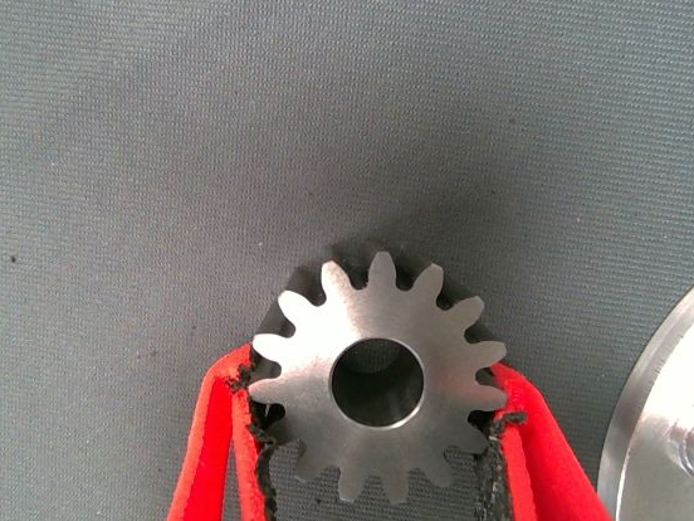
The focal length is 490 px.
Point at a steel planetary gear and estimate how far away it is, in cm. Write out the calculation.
Position in the image: (382, 424)
Edges: (323, 265), (435, 483)
Size in the image = sqrt((435 - 323)^2 + (483 - 265)^2) = 245 px
Real size ≈ 4.0 cm
Distance = focal length * real size / size in the image = 490 * 4.0 / 245 = 8.0 cm
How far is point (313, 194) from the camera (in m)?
0.097
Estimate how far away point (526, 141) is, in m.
0.095
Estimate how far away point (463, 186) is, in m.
0.096
